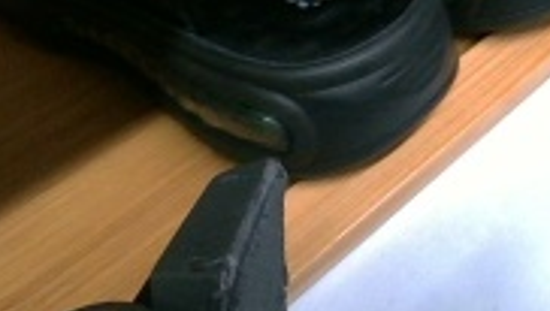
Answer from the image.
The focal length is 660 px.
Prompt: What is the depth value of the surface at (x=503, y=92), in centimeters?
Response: Depth: 17.5 centimeters.

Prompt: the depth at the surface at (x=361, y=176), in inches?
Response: 6.5 inches, roughly.

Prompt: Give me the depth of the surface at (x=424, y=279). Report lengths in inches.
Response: Roughly 6.1 inches from the viewpoint.

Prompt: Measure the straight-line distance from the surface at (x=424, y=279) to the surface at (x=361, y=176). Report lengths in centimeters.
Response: Best guess: 3.0 centimeters.

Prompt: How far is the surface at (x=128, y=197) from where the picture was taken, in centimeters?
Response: I'd say 17.5 centimeters.

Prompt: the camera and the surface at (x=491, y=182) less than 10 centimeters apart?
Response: No.

